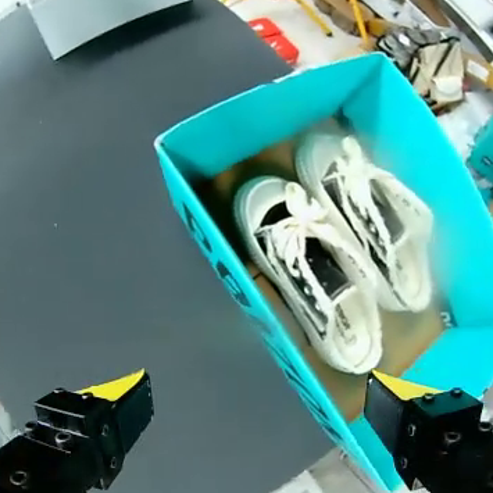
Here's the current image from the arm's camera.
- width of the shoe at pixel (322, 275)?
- 9.0 cm
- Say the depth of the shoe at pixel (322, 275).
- 29.7 cm
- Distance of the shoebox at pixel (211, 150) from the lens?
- 27.8 cm
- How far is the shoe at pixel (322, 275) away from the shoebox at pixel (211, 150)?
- 17.2 cm
